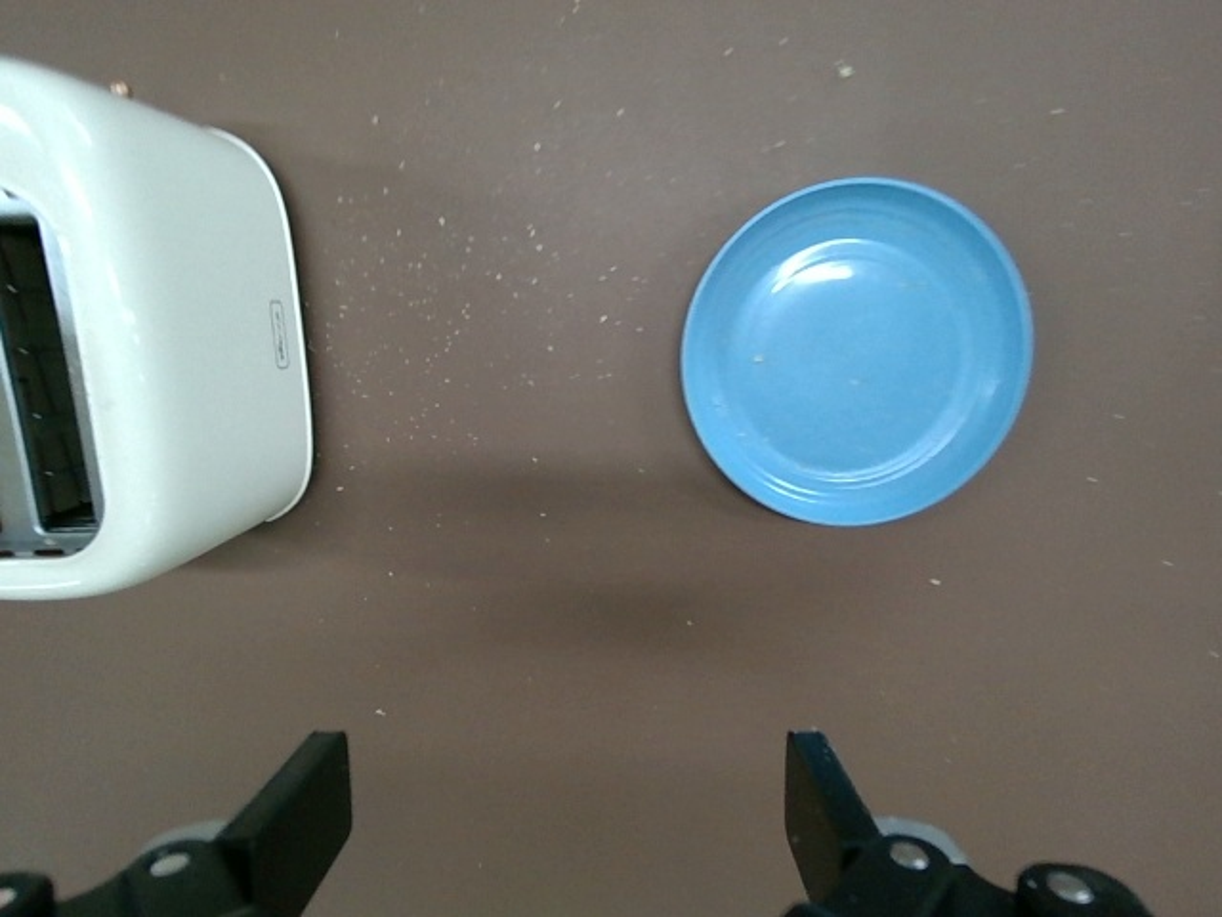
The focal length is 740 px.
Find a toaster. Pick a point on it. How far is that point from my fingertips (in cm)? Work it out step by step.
Where the fingertips would meet: at (570, 746), depth: about 16.4 cm
Toaster: at (155, 344), depth: about 30.7 cm
Forward = object depth - fingertip depth = 30.7 - 16.4 = 14.3 cm
Right of the fingertips: about -18.3 cm
Down from the fingertips: about -11.3 cm
Straight-line distance = sqrt(forward^2 + right^2 + down^2) = sqrt(14.3^2 + (-18.3)^2 + (-11.3)^2) = 25.8 cm
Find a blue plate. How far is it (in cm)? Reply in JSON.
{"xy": [860, 348], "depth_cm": 43.8}
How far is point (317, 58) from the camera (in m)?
0.418
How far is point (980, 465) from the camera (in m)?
0.428
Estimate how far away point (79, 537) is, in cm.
31.3
